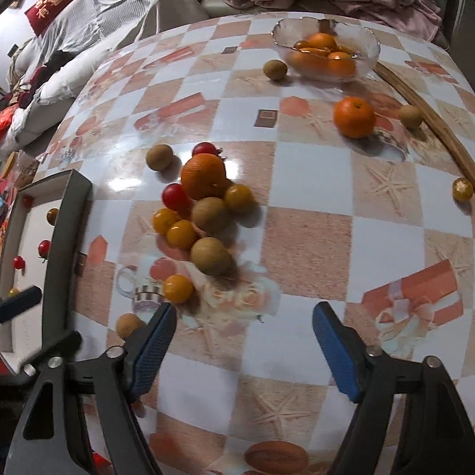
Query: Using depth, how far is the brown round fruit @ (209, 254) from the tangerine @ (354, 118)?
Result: about 0.157 m
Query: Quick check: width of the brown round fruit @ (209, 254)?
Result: about 0.024 m
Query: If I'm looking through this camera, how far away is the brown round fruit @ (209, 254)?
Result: about 0.150 m
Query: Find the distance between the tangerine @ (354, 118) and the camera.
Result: about 0.145 m
